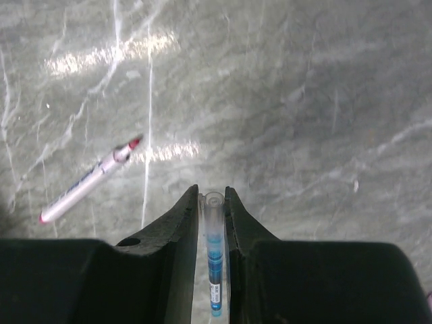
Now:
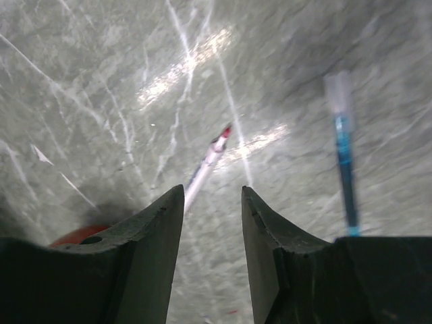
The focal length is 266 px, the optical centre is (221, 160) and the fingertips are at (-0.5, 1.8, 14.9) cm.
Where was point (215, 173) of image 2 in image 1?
[108, 182]
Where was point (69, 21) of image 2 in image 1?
out of view
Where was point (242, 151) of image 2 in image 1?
[146, 167]
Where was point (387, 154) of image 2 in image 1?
[279, 209]
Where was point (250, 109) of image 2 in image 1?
[167, 127]
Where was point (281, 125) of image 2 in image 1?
[193, 154]
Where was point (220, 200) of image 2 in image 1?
[105, 212]
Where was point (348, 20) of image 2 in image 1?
[282, 79]
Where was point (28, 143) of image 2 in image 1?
out of view
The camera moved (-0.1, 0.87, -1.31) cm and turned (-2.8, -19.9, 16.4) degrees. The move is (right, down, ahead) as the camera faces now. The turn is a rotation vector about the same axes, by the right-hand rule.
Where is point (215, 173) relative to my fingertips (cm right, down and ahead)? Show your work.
In image 1: (108, 182)
Lens distortion: small
With the camera's turn undone = (108, 182) rotated by (2.8, 19.9, -16.4) degrees = (214, 184)
Disparity in y = 184 − 173 = 11 px
Pixels from centre = 184 − 160 = 24 px
Depth = (focal length × move down − pixels from centre × move ahead) ÷ disparity = (266 × 0.87 − 24 × (-1.31)) ÷ 11 = (231.42 − (-31.44)) ÷ 11 = 262.86 ÷ 11 = 23.9 cm
Right of the camera = (x − centre x) × depth ÷ focal length = (215 − 221) × 23.9 ÷ 266 = -0.5 cm
Down from the camera = (y − centre y) × depth ÷ focal length = (173 − 160) × 23.9 ÷ 266 = 1.2 cm
Offset = (right, down, depth) − fingertips = (-0.5, 1.2, 23.9) − (-0.5, 1.8, 14.9) = (0.0, -0.6, 9.0) cm
Is that point where the fingertips would close? no
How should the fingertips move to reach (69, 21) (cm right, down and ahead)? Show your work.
In image 1: out of view, so can't triangulate
Depth ≈ 19.6 cm
Right of the camera = (x − centre x) × depth ÷ focal length = (69 − 221) × 19.6 ÷ 266 = -11.2 cm
Down from the camera = (y − centre y) × depth ÷ focal length = (21 − 160) × 19.6 ÷ 266 = -10.2 cm
Offset = (right, down, depth) − fingertips = (-11.2, -10.2, 19.6) − (-0.5, 1.8, 14.9) = (-10.7, -12.0, 4.7) cm
Is that point where the fingertips would close? no
